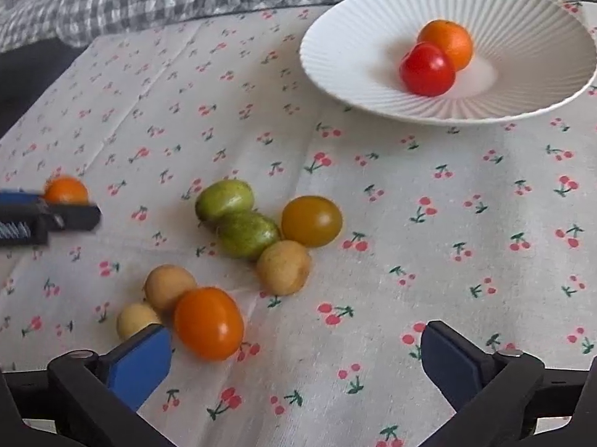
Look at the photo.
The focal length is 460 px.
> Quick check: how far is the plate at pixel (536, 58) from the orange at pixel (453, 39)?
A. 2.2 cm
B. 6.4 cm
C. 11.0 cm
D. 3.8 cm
B. 6.4 cm
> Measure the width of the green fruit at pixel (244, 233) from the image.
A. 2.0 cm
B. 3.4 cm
B. 3.4 cm
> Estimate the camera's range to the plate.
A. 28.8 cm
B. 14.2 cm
A. 28.8 cm
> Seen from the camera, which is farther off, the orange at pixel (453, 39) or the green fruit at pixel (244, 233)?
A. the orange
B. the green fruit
A. the orange
